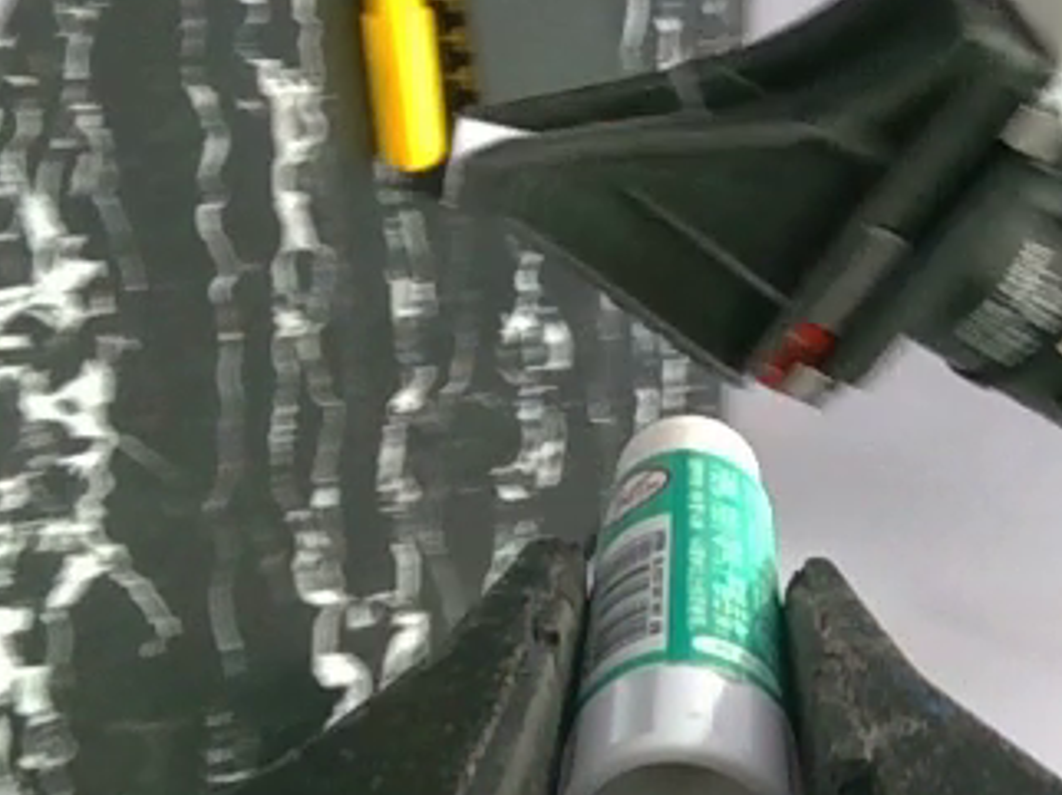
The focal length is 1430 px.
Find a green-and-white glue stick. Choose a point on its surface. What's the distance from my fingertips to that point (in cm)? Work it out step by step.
Where the fingertips would meet: at (680, 560), depth ≈ 14.9 cm
Green-and-white glue stick: at (687, 691), depth ≈ 11.1 cm
Forward = object depth − fingertip depth = 11.1 − 14.9 = -3.8 cm
Right of the fingertips ≈ 0.1 cm
Down from the fingertips ≈ 0.6 cm
Straight-line distance = √(forward² + right² + down²) = √((-3.8)² + 0.1² + 0.6²) = 3.8 cm
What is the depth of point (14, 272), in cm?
36.7
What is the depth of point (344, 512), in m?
0.52
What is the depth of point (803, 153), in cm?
31.8
